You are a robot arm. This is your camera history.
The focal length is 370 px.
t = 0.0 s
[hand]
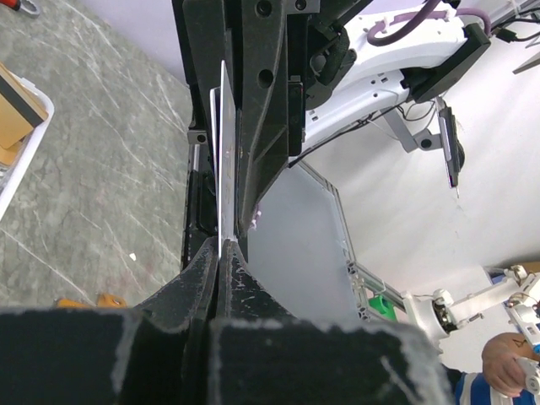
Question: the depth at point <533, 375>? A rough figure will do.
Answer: Looking through the camera, point <533, 375> is about 85 cm away.

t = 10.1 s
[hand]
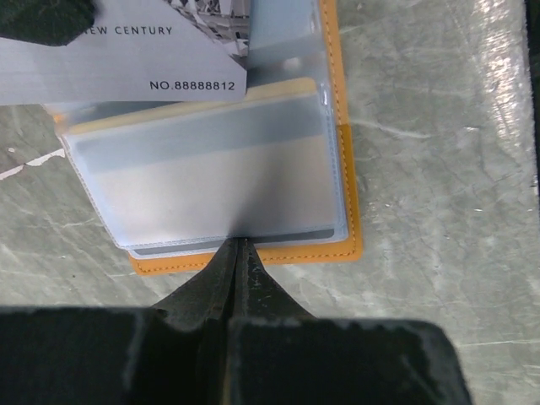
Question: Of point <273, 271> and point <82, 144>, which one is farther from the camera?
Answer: Between point <273, 271> and point <82, 144>, the one that lies farther from the camera is point <273, 271>.

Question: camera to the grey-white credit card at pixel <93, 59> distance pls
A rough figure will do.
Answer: From the viewpoint of this photo, the grey-white credit card at pixel <93, 59> is 10 cm away.

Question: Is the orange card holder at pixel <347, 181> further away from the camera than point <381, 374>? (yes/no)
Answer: yes

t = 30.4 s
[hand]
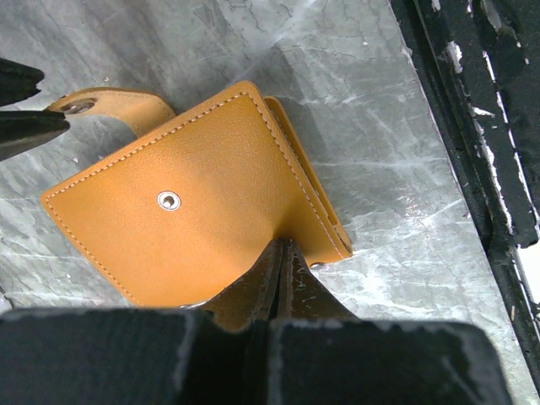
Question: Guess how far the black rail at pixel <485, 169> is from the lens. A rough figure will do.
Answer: The distance from the camera to the black rail at pixel <485, 169> is 13 cm.

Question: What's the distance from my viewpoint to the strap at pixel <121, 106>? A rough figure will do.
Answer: From where the picture was taken, the strap at pixel <121, 106> is about 14 cm away.

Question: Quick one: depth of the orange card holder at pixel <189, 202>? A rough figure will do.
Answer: Relative to the camera, the orange card holder at pixel <189, 202> sits at a depth of 14 cm.

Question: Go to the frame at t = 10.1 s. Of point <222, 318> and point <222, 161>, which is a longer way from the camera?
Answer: Of the two, point <222, 318> and point <222, 161>, the farther is point <222, 161>.

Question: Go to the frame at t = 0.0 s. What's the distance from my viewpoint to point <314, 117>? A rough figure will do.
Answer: The distance from the camera to point <314, 117> is 52 cm.

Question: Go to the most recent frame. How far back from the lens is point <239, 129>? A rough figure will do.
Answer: Measured from the camera, point <239, 129> is 12 cm away.

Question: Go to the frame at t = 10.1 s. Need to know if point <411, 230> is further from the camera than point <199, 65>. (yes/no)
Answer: yes

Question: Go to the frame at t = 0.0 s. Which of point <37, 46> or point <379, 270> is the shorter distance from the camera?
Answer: Of point <37, 46> and point <379, 270>, nearest the camera position is point <37, 46>.

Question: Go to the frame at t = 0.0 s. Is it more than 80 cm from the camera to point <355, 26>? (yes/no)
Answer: no

